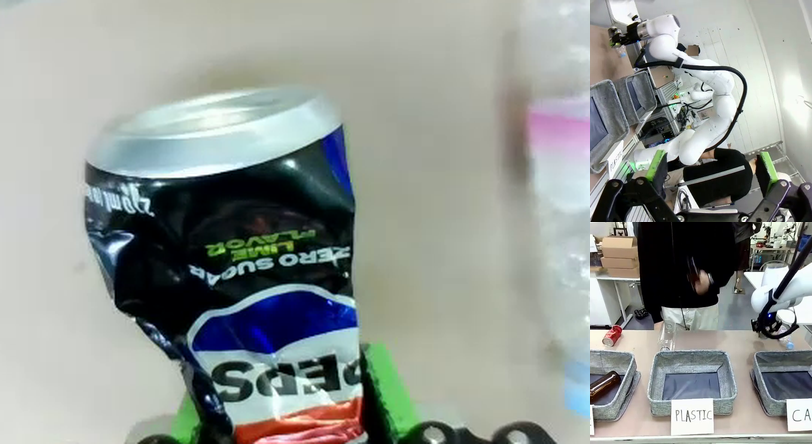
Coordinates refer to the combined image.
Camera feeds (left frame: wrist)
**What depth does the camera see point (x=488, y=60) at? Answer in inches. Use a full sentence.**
From the viewpoint of this photo, point (x=488, y=60) is 7.2 inches away.

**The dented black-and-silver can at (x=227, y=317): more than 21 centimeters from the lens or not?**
no

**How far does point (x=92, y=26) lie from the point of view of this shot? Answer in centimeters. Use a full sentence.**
Along the camera's viewing axis, point (x=92, y=26) is 16.8 centimeters out.

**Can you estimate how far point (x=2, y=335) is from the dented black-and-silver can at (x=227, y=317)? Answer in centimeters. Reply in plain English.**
Straight-line distance, the dented black-and-silver can at (x=227, y=317) to point (x=2, y=335): 14.0 centimeters.

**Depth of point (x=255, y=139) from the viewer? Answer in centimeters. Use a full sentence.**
Along the camera's viewing axis, point (x=255, y=139) is 9.3 centimeters out.

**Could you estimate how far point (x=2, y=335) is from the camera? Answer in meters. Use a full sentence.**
Seen from the camera, point (x=2, y=335) lies at a depth of 0.191 meters.

